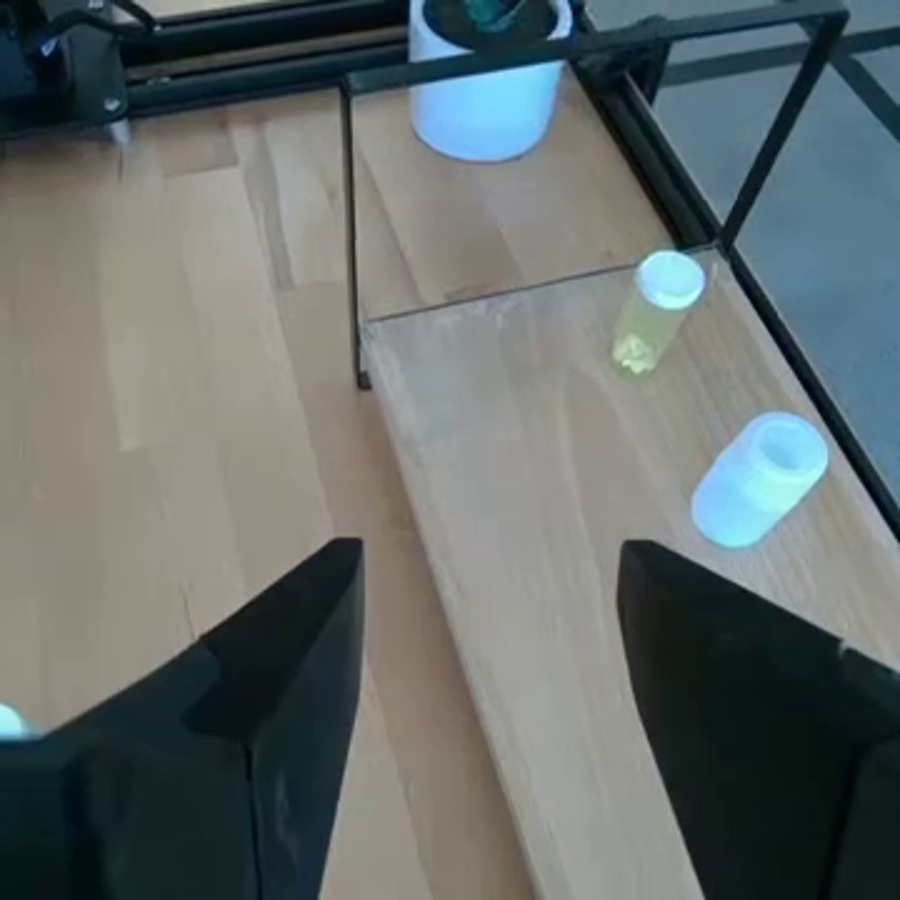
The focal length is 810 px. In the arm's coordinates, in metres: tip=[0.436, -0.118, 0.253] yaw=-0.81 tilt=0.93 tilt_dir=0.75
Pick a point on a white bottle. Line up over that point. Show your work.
White bottle: at (771, 466)
Going straight down, the gripper lands at: (430, 833)
Offset right in the picture ≈ 0.123 m
Offset up in the picture ≈ 0.111 m
Picture right, in the arm's axes = (cos(yaw), sin(yaw)) = (cos(-0.81), sin(-0.81)) = (0.689, -0.724)
Picture up, in the arm's axes = (-sin(yaw), cos(yaw)) = (0.724, 0.689)
Move = offset right × picture right + offset up × picture up = 0.123 × (0.689, -0.724) + 0.111 × (0.724, 0.689) = (0.165, -0.013) m
Goal = tip + move = (0.436, -0.118) + (0.165, -0.013) = (0.601, -0.131) m
Distance to move = √(0.165² + (-0.013)²) = 0.166 m
Lined up to begin with (within 0.02 m)? 0.166 ≥ 0.02, so no
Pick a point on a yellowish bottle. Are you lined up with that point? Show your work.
Yellowish bottle: at (671, 278)
Going straight down, the gripper lands at: (430, 833)
Offset right in the picture ≈ 0.098 m
Offset up in the picture ≈ 0.198 m
Picture right, in the arm's axes = (cos(yaw), sin(yaw)) = (cos(-0.81), sin(-0.81)) = (0.689, -0.724)
Picture up, in the arm's axes = (-sin(yaw), cos(yaw)) = (0.724, 0.689)
Move = offset right × picture right + offset up × picture up = 0.098 × (0.689, -0.724) + 0.198 × (0.724, 0.689) = (0.211, 0.065) m
Goal = tip + move = (0.436, -0.118) + (0.211, 0.065) = (0.647, -0.053) m
Distance to move = √(0.211² + 0.065²) = 0.221 m
Lined up (within 0.02 m)? 0.221 ≥ 0.02, so no
